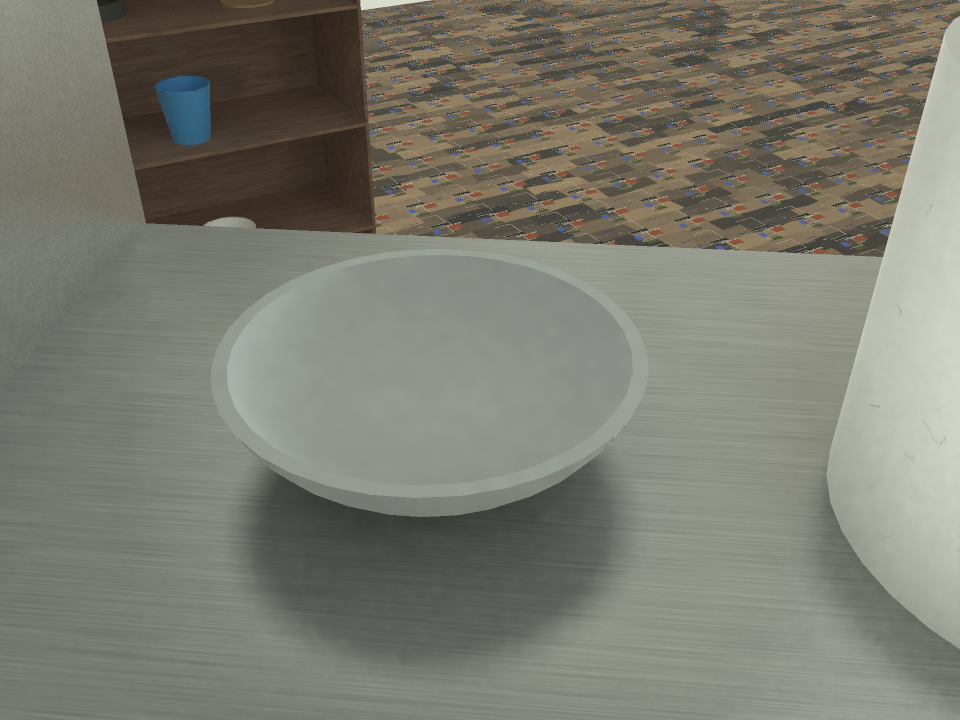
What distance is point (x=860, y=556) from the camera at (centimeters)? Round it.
17 cm
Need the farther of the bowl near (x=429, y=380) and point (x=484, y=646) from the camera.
The bowl near (x=429, y=380)
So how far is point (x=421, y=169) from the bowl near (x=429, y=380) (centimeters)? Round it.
295 cm
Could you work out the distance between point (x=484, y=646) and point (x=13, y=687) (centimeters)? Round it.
7 cm
